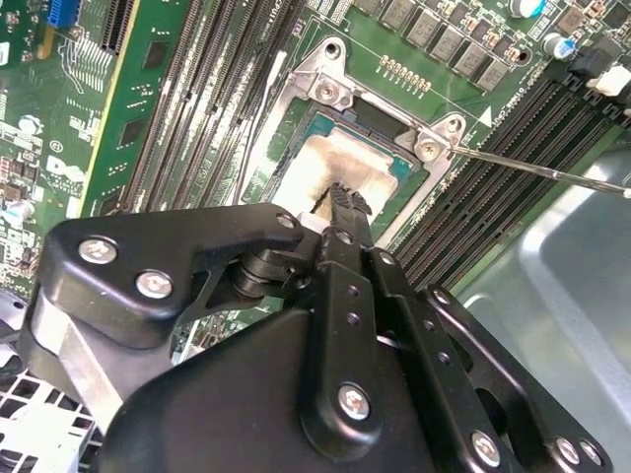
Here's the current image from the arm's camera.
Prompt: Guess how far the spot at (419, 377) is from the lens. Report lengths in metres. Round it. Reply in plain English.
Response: From the viewpoint of this photo, the spot at (419, 377) is 0.08m away.

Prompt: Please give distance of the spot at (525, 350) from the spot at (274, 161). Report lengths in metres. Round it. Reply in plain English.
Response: Measured in 3D, the distance from the spot at (525, 350) to the spot at (274, 161) is 0.13m.

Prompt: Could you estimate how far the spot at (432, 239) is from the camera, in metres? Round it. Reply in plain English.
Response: The camera is separated from the spot at (432, 239) by 0.18m.

